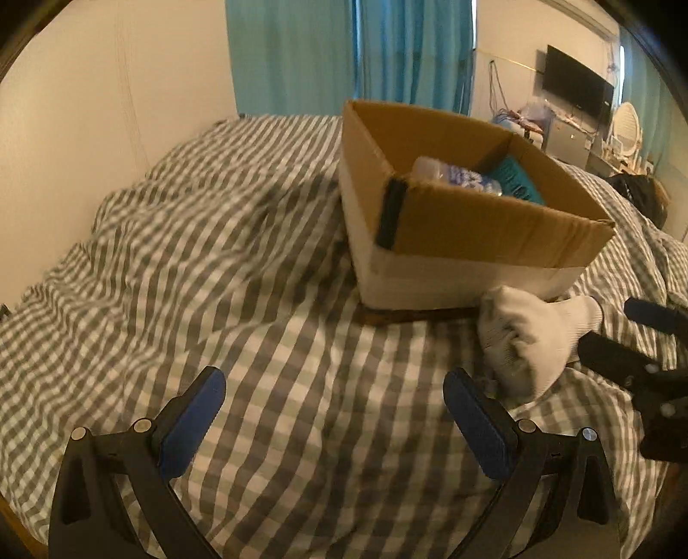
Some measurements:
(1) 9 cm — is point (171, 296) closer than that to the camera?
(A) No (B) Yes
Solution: (A) No
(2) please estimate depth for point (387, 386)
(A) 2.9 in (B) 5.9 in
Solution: (B) 5.9 in
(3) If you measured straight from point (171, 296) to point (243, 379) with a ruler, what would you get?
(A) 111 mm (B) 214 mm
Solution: (A) 111 mm
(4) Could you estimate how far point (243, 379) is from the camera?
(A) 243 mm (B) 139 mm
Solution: (B) 139 mm
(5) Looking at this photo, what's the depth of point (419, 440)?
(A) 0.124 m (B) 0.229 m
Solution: (A) 0.124 m
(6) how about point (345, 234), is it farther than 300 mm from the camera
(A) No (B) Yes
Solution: (A) No
